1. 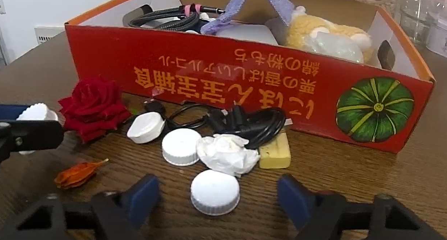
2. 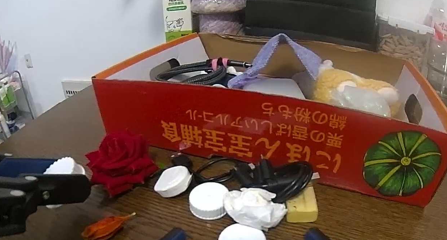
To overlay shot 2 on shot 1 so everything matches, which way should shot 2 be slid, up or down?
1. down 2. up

2

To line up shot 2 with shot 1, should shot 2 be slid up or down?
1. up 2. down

1

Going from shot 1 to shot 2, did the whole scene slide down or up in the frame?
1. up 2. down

2

